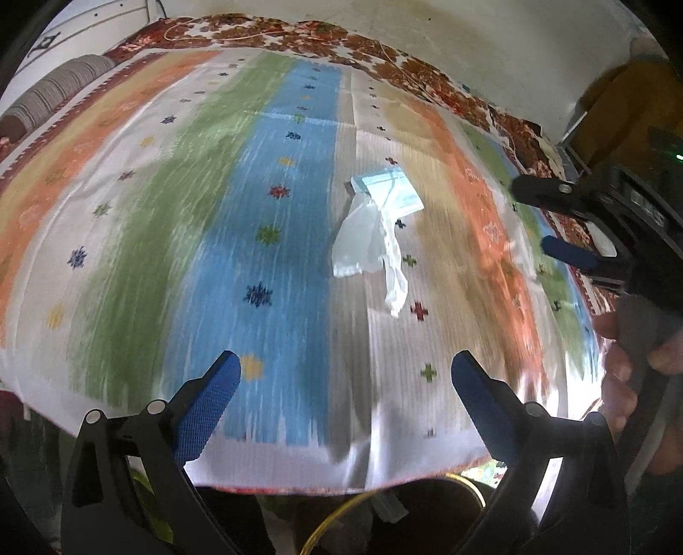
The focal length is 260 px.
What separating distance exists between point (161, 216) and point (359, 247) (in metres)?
0.185

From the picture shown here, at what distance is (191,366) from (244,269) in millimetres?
90

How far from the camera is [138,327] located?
148 millimetres

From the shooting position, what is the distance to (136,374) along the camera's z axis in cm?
13.3

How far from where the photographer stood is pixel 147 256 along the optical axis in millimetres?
175

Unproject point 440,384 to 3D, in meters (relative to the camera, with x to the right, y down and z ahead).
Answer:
(0.084, 0.089, 0.208)

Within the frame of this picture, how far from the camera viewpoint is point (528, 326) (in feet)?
1.005

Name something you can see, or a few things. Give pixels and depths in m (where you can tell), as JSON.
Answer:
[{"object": "striped blanket", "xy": [278, 214], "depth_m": 0.243}, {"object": "gold-rimmed brown bin", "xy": [397, 512]}, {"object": "crumpled white tissue", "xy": [367, 248], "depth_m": 0.206}, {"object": "light blue face mask", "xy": [391, 192], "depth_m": 0.303}, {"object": "grey bolster", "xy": [51, 98]}]

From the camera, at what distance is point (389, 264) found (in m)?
0.203

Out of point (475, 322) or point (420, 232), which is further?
point (420, 232)

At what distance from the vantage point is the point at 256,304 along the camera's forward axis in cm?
19.4

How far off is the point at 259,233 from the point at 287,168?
0.339 feet

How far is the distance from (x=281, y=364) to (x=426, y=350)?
4.95 inches

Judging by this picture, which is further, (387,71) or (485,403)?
(387,71)

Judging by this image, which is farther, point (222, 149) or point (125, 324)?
point (222, 149)

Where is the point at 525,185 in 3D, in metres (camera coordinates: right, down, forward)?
(0.105, -0.056, 0.119)

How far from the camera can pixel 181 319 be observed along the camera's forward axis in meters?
0.163

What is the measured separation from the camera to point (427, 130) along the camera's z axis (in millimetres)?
478
